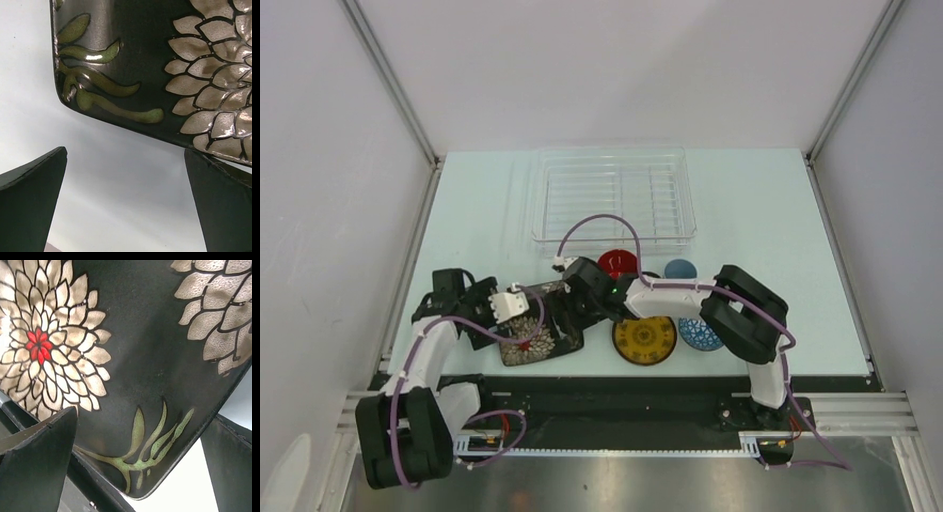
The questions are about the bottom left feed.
> How much distance separates the camera from the plate located at [142, 348]? (in mm) Just the number.
153
> At what distance from the camera does the spot at [208, 294] appear? (in mm) Just the number.
122
> What's the length of the vector from the spot at [85, 397] to the plate located at [142, 348]? (in mm) Just the number.
68
> Is the spot at [203, 399] located more distant from the camera compared to the spot at [85, 397]?
no
> Measure how far the spot at [203, 399] and the spot at [171, 355] are from each other. (in mm) Just the number.
34
> Checking: how far is the spot at [61, 366] from my camera right now? (in mm) Just the number.
194
